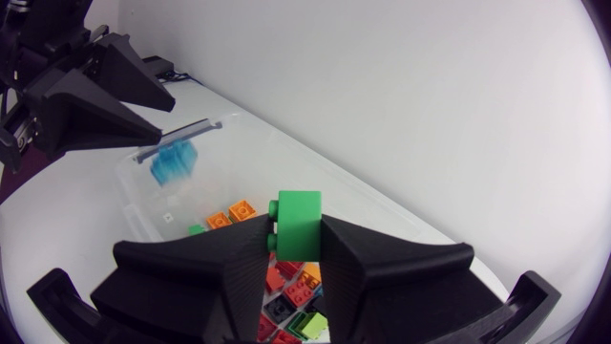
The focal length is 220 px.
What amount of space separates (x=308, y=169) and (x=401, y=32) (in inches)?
13.97

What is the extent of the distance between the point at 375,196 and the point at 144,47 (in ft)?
5.112

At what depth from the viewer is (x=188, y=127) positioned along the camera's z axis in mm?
240

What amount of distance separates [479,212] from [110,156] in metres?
0.868

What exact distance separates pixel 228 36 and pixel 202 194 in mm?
527

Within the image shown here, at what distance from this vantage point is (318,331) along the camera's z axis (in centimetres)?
19.1

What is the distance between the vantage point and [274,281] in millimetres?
252

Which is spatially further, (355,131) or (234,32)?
(234,32)

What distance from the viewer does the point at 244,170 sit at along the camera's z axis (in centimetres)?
45.0

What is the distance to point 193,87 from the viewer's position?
0.726 meters

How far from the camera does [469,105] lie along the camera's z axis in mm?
299

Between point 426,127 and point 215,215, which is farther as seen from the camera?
point 426,127

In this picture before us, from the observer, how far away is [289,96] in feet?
1.790

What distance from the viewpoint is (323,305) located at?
23.0 centimetres

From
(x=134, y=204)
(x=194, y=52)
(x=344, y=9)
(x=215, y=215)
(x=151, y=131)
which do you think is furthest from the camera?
(x=194, y=52)

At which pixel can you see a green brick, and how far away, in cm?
(298,207), 9.2 cm

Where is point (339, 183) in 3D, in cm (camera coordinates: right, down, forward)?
(9.5, 5.1, 47.9)

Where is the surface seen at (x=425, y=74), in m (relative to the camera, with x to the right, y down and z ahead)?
(0.239, -0.162, 0.330)
